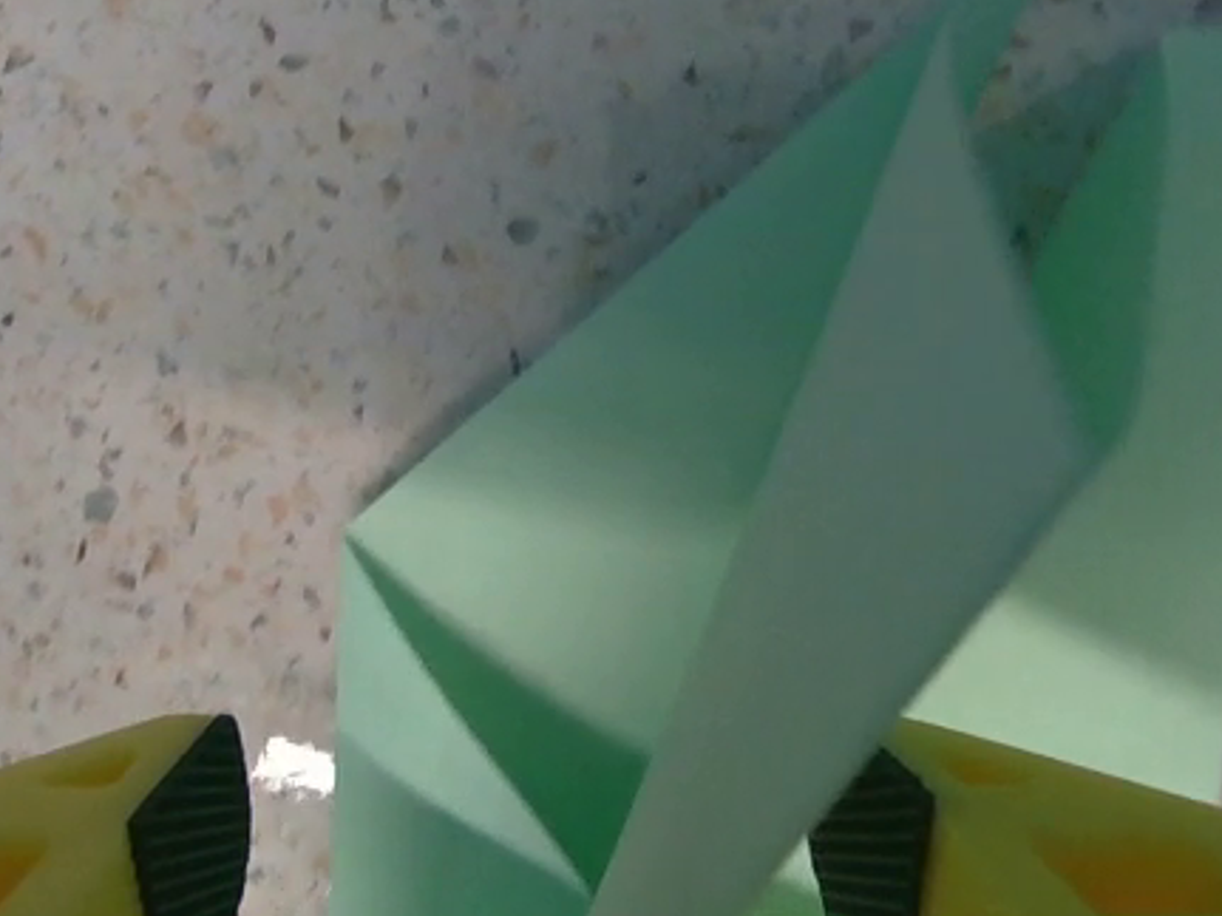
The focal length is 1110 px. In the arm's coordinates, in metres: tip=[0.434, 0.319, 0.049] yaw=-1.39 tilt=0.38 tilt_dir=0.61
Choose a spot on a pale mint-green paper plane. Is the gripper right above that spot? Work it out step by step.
Pale mint-green paper plane: pixel (653, 602)
Going straight down, the gripper lands at: (579, 627)
Offset right in the picture ≈ 0.009 m
Offset up in the picture ≈ 0.003 m
Picture right, in the arm's axes = (cos(yaw), sin(yaw)) = (cos(-1.39), sin(-1.39)) = (0.180, -0.984)
Picture up, in the arm's axes = (-sin(yaw), cos(yaw)) = (0.984, 0.180)
Move = offset right · picture right + offset up · picture up = 0.009 · (0.180, -0.984) + 0.003 · (0.984, 0.180) = (0.005, -0.008) m
Target = tip + move = (0.434, 0.319) + (0.005, -0.008) = (0.439, 0.311) m
Distance to move = √(0.005² + (-0.008)²) = 0.009 m
Lined up (within 0.02 m)? 0.009 < 0.02, so yes
